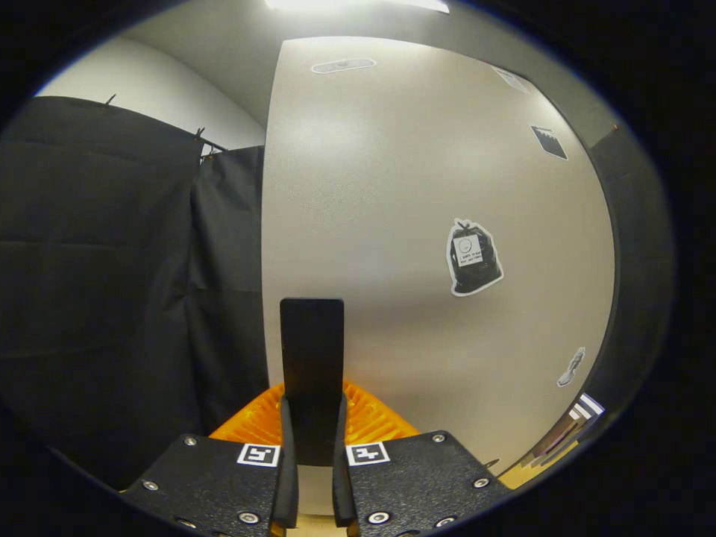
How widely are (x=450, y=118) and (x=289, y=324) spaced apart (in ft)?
0.770

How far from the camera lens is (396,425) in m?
0.085

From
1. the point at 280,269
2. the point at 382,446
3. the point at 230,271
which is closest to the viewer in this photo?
the point at 382,446

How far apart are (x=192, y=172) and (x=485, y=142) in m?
1.347

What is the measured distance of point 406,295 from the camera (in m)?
0.168

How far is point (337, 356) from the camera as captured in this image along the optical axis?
0.116m

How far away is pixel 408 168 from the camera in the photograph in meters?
0.170

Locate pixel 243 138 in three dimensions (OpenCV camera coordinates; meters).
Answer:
(-1.103, -1.560, 1.944)

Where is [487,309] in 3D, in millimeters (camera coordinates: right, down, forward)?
(104, 35, 169)

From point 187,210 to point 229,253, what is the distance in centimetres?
36.8

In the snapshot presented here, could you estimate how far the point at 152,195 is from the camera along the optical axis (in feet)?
2.378

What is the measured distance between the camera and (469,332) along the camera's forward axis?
0.168m

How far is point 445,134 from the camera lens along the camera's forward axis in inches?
6.70

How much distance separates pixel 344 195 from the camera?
17.1 cm

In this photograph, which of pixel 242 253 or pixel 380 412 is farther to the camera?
pixel 242 253

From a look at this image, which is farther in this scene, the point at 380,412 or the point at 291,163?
the point at 291,163

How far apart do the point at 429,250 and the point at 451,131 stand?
12.7 centimetres
